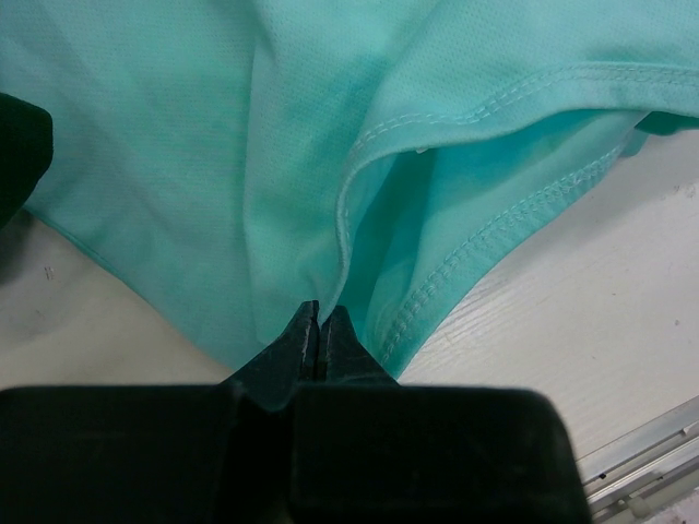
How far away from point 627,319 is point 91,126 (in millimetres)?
268

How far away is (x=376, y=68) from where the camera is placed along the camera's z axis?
0.517 feet

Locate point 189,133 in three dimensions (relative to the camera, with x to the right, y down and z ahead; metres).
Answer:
(-0.063, -0.055, 0.179)

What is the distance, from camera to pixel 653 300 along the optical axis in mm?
220

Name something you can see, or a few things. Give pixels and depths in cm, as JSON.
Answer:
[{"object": "t-shirt", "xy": [217, 131], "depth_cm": 18.0}]

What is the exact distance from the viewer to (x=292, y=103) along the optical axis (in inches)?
6.22

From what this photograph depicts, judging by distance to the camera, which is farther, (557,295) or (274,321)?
(557,295)

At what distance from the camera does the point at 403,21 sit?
0.16m

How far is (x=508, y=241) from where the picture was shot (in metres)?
0.15

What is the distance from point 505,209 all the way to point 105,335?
7.27 inches

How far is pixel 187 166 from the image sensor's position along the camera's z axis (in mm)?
181

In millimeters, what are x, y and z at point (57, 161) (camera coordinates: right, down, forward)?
(-117, -43, 175)

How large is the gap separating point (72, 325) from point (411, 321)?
0.524 ft

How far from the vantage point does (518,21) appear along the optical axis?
0.13 m

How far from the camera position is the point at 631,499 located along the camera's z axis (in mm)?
225

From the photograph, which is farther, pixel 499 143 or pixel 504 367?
pixel 504 367

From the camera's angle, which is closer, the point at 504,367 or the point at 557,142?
the point at 557,142

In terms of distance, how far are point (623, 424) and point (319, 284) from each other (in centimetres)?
18.3
